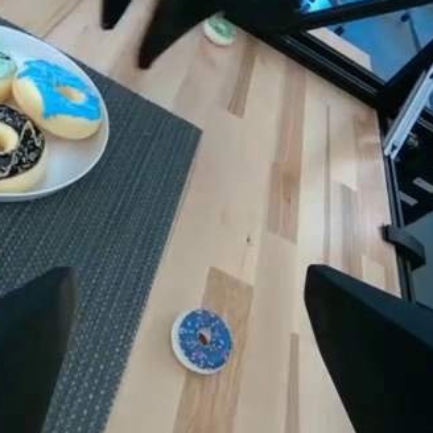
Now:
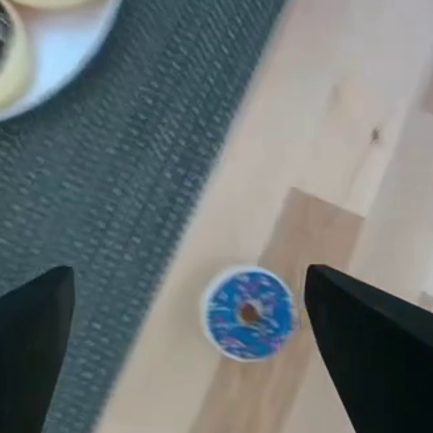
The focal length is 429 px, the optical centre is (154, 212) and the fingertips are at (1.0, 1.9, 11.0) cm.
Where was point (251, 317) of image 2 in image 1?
[204, 341]
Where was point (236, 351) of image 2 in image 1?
[201, 361]
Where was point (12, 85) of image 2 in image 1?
[37, 176]
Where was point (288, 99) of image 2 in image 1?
[200, 215]
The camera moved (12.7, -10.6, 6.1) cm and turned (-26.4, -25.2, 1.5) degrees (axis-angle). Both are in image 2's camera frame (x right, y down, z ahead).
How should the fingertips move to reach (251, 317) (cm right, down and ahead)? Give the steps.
Same point in image 1: (204, 341)
Lens distortion: small
Corrected for the turn = (204, 341) rotated by (26.4, 25.2, -1.5) degrees = (420, 136)
Disparity in y = 136 - 317 = -181 px
Pixels from centre = 136 - 212 = -76 px
Depth = (focal length * move down - pixels from centre * move ahead) / disparity = (429 * (-10.6) - (-76) * 6.1) / (-181) = (-4547.4 - (-463.6)) / (-181) = -4083.8 / (-181) = 22.6 cm
Right of the camera = (x - centre x) * depth / focal length = (251 - 154) * 22.6 / 429 = 5.1 cm
Down from the camera = (y - centre y) * depth / focal length = (317 - 212) * 22.6 / 429 = 5.5 cm
From the fingertips = (right, down, depth) - fingertips = (5.1, 5.5, 22.6) - (1.0, 1.9, 11.0) = (4.1, 3.6, 11.6) cm
If I closed now, would that point be between the fingertips? no
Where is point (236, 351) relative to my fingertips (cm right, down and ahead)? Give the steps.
Same point in image 1: (201, 361)
Lens distortion: small
Corrected for the turn = (201, 361) rotated by (26.4, 25.2, -1.5) degrees = (413, 157)
Disparity in y = 157 - 351 = -194 px
Pixels from centre = 157 - 212 = -55 px
Depth = (focal length * move down - pixels from centre * move ahead) / disparity = (429 * (-10.6) - (-55) * 6.1) / (-194) = (-4547.4 - (-335.5)) / (-194) = -4211.9 / (-194) = 21.7 cm
Right of the camera = (x - centre x) * depth / focal length = (236 - 154) * 21.7 / 429 = 4.1 cm
Down from the camera = (y - centre y) * depth / focal length = (351 - 212) * 21.7 / 429 = 7.0 cm
From the fingertips = (right, down, depth) - fingertips = (4.1, 7.0, 21.7) - (1.0, 1.9, 11.0) = (3.1, 5.1, 10.7) cm
If I closed now, would that point be between the fingertips? no
